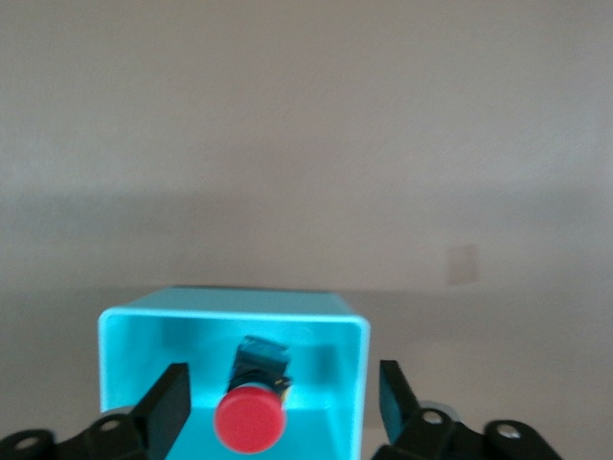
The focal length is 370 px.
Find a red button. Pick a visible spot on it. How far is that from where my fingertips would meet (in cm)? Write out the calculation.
Where the fingertips would meet: pixel (286, 374), depth ≈ 16.4 cm
Red button: pixel (250, 414), depth ≈ 19.3 cm
Ahead = object depth − fingertip depth = 19.3 − 16.4 = 2.9 cm
Right of the fingertips ≈ -2.0 cm
Down from the fingertips ≈ 3.2 cm
Straight-line distance = √(ahead² + right² + down²) = √(2.9² + (-2.0)² + 3.2²) = 4.8 cm
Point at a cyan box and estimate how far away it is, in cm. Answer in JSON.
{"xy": [196, 326], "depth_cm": 26.5}
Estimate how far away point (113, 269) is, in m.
0.26
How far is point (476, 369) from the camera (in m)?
0.28
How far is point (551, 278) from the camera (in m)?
0.28
